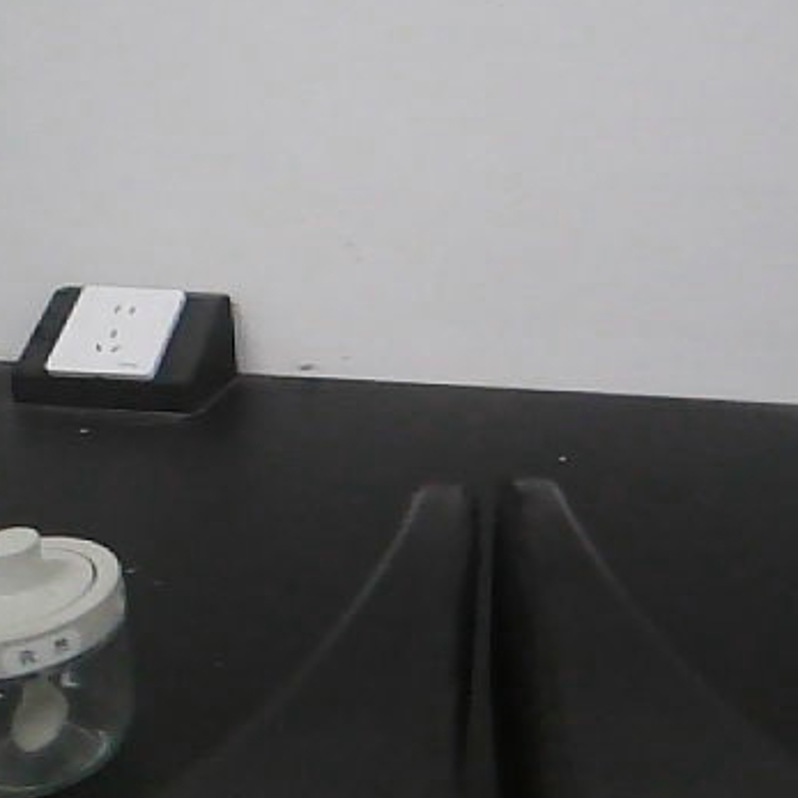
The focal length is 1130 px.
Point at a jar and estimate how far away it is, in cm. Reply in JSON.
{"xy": [21, 654], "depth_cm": 43.4}
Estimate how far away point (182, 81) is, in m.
0.874
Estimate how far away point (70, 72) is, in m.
0.885
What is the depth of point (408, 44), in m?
0.838
